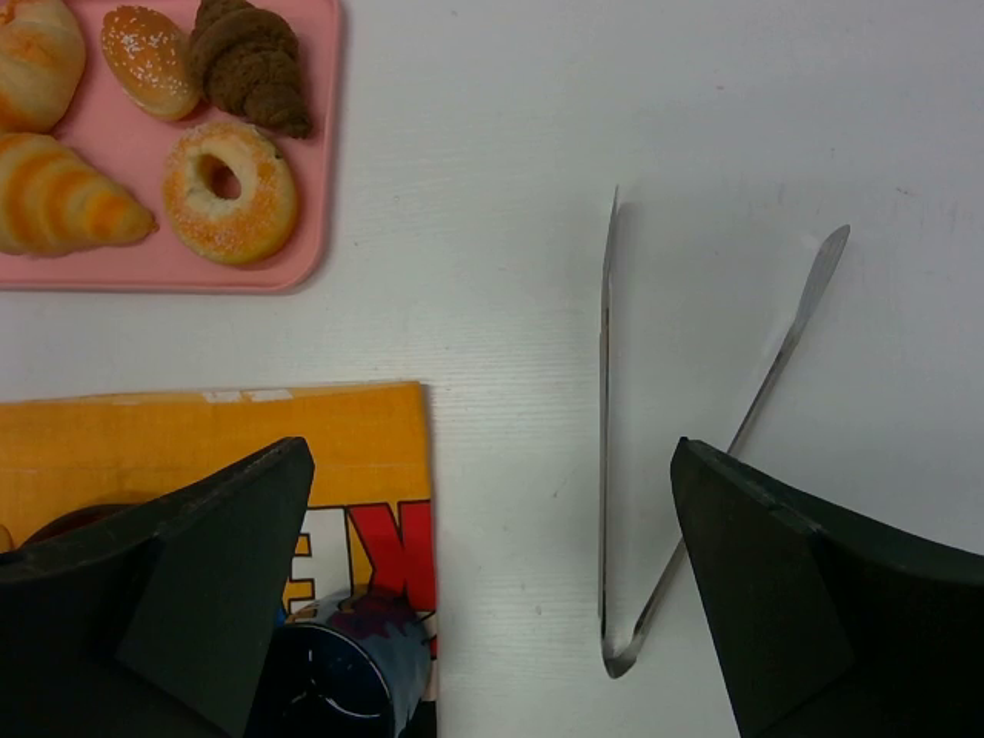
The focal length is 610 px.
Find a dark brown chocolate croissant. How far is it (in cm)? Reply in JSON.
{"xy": [243, 46], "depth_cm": 36.8}
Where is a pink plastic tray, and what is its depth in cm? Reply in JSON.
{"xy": [125, 142], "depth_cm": 42.4}
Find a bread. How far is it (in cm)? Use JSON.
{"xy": [42, 46], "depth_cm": 40.2}
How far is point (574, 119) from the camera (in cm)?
37.8
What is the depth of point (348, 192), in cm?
39.7
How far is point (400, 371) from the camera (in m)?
0.381
